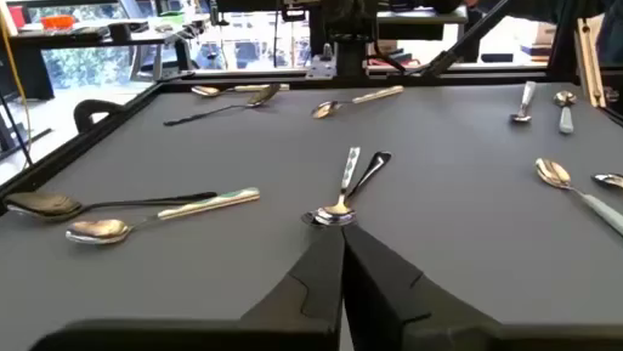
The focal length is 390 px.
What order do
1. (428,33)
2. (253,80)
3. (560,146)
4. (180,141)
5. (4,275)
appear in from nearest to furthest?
(4,275) < (560,146) < (180,141) < (253,80) < (428,33)

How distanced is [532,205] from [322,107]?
339mm

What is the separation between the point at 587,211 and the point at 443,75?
1.325ft

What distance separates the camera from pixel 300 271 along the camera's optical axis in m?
0.076

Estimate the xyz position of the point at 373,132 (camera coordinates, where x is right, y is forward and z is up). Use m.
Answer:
(0.084, 0.541, 0.058)

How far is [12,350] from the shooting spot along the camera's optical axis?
0.253 m

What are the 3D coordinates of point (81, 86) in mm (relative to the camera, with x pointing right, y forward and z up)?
(-2047, 3424, 790)

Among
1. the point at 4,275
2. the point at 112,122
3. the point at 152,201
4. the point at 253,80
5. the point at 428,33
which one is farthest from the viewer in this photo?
the point at 428,33

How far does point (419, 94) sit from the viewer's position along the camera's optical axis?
66.7cm

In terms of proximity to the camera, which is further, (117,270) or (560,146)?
(560,146)

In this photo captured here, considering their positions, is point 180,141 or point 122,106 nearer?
point 180,141

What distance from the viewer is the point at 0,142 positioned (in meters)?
2.603

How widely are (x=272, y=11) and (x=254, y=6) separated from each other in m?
0.060

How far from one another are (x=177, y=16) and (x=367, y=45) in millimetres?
2048

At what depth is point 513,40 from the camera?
319.0 centimetres

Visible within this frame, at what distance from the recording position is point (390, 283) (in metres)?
0.071

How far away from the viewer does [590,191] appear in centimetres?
39.6

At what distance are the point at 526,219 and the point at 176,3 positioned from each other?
3.373 m

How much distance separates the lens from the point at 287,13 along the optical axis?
0.533m

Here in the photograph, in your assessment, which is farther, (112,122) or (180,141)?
(112,122)

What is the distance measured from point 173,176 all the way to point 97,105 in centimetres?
26.1

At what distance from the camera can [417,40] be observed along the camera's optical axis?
1085mm

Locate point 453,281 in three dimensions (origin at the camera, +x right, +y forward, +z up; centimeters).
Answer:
(10.6, 29.6, -7.9)
